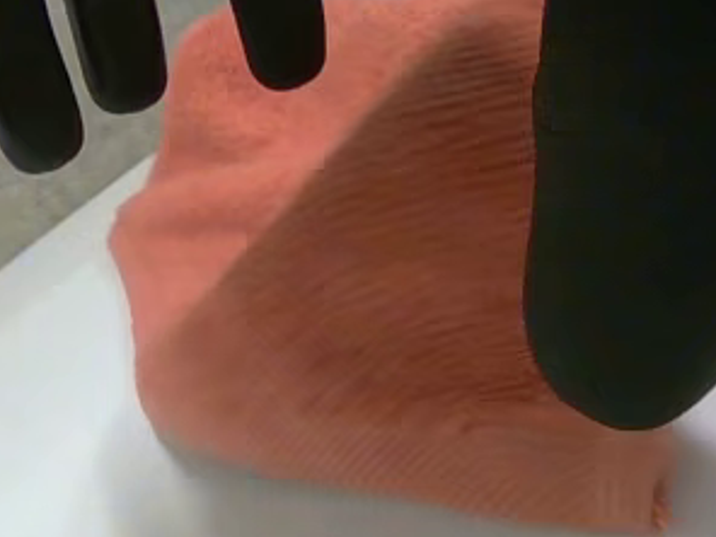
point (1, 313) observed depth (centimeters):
51
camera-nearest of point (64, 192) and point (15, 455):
point (15, 455)
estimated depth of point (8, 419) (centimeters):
38
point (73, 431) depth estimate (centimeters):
33
